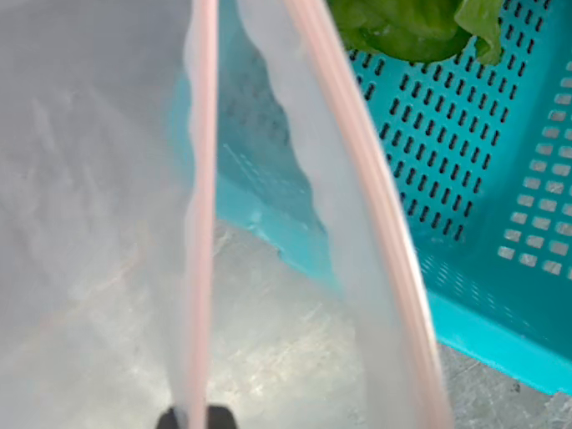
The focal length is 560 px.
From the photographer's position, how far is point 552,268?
1.134 ft

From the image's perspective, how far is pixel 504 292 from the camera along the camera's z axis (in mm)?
350

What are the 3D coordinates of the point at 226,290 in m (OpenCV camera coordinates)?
(-0.036, 0.038, 0.325)

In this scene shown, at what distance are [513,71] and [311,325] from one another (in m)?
0.194

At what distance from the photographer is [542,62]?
15.07 inches

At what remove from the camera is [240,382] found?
0.336 m

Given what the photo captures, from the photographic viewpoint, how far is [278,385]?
34.5cm

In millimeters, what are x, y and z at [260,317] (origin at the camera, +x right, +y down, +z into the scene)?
(-17, 53, 336)

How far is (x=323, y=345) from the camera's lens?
35.4 cm

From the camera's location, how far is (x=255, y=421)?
0.342 m

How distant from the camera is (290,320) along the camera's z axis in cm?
34.3

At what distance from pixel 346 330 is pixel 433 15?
0.178 m

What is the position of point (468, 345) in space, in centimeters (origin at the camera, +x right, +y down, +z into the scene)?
(6.9, 4.7, 25.4)

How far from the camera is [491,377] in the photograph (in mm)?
404
